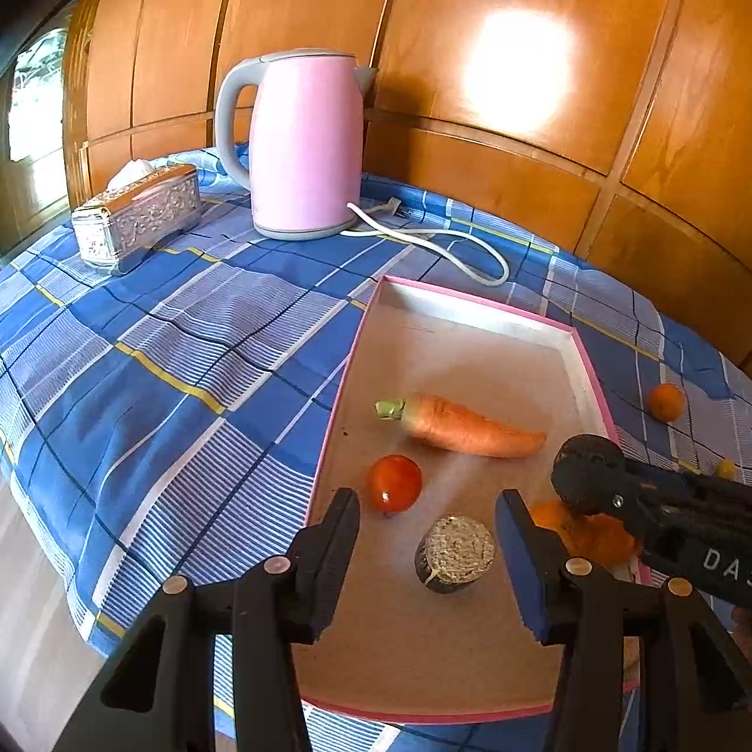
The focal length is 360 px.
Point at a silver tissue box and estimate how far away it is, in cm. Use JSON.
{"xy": [154, 202], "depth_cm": 29.5}
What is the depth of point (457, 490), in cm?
20.8
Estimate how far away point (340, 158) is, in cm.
33.6
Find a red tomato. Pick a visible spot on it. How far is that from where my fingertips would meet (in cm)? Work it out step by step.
Where the fingertips would meet: at (425, 494), depth ≈ 13.1 cm
Red tomato: at (394, 479), depth ≈ 17.7 cm
Forward = object depth − fingertip depth = 17.7 − 13.1 = 4.6 cm
Right of the fingertips ≈ -1.5 cm
Down from the fingertips ≈ 0.4 cm
Total distance = √(forward² + right² + down²) = √(4.6² + (-1.5)² + 0.4²) = 4.9 cm
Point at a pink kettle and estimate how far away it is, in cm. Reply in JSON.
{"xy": [301, 176], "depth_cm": 32.8}
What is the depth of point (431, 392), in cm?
25.5
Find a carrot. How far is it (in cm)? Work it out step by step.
Location: (430, 419)
Edge pixels: (450, 450), (465, 407)
Span in the image = √((465 − 450)² + (450 − 407)²) = 46 px
True span ≈ 2.7 cm
Depth = focal length × true span ÷ span in the image = 360 × 2.7 ÷ 46 = 21.1 cm
